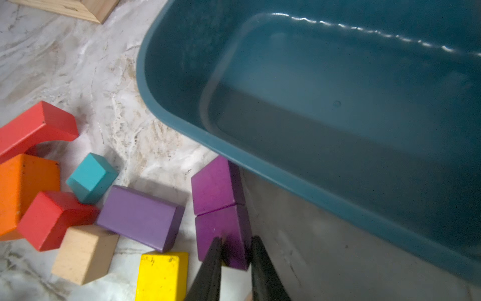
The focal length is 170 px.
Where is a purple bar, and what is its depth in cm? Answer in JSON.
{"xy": [144, 217], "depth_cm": 12.4}
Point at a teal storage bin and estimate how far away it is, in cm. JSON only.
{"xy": [333, 93], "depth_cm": 13.7}
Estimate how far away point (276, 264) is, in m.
0.11
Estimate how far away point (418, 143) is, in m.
0.12
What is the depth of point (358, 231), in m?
0.11
